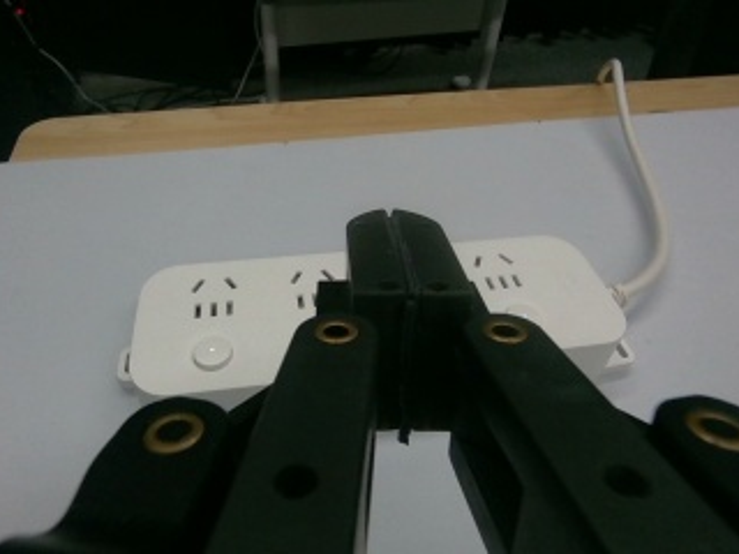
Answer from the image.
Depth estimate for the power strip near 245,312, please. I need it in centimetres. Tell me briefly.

The camera is 20cm from the power strip near 245,312.

